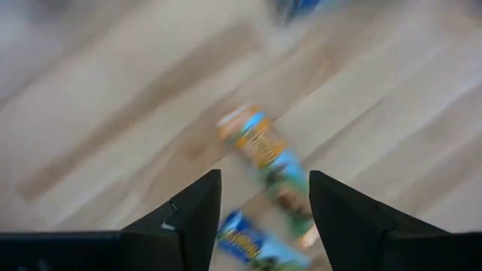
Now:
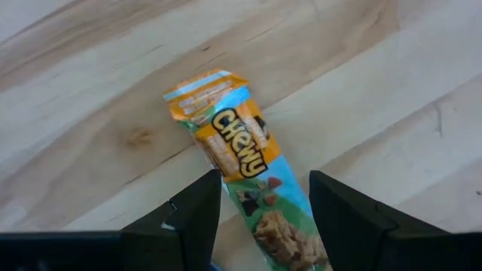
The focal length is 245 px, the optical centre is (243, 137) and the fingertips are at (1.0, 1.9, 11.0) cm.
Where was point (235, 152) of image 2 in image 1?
[257, 151]
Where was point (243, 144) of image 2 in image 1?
[262, 146]
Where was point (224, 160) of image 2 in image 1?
[252, 157]
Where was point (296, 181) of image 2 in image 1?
[295, 163]
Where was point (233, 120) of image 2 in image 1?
[255, 133]
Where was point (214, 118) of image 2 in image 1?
[244, 133]
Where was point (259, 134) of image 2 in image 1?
[270, 139]
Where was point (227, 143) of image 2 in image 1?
[252, 147]
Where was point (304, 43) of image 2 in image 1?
[289, 83]
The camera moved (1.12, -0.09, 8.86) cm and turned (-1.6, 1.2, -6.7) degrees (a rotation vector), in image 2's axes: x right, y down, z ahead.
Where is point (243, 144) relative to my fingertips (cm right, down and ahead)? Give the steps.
Match in image 1: (262, 146)
Lens distortion: small
With the camera's turn undone = (262, 146) rotated by (1.6, -1.2, 6.7) degrees = (256, 141)
Disparity in x = 256 - 243 = 13 px
Pixels from centre = 256 - 243 = 13 px
Depth = (focal length · move right - pixels from centre · move ahead) / disparity = (245 · 1.12 - 13 · 8.86) / 13 = (274.4 - 115.18) / 13 = 159.22 / 13 = 12.2 cm
Right of the camera = (x - centre x) · depth / focal length = (243 - 243) · 12.2 / 245 = 0.0 cm
Down from the camera = (y - centre y) · depth / focal length = (144 - 137) · 12.2 / 245 = 0.3 cm
Offset = (right, down, depth) - fingertips = (0.0, 0.3, 12.2) - (1.0, 1.9, 11.0) = (-1.0, -1.6, 1.2) cm
Between the fingers? no
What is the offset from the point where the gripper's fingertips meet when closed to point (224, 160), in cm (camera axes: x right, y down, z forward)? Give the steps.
Match in image 1: (252, 157)
Lens distortion: small
With the camera's turn undone = (252, 157) rotated by (1.6, -1.2, 6.7) degrees = (245, 151)
Disparity in x = 245 - 224 = 21 px
Pixels from centre = 245 - 243 = 2 px
Depth = (focal length · move right - pixels from centre · move ahead) / disparity = (245 · 1.12 - 2 · 8.86) / 21 = (274.4 - 17.72) / 21 = 256.68 / 21 = 12.2 cm
Right of the camera = (x - centre x) · depth / focal length = (224 - 243) · 12.2 / 245 = -0.9 cm
Down from the camera = (y - centre y) · depth / focal length = (160 - 137) · 12.2 / 245 = 1.1 cm
Offset = (right, down, depth) - fingertips = (-0.9, 1.1, 12.2) - (1.0, 1.9, 11.0) = (-1.9, -0.8, 1.2) cm
Between the fingers? maybe
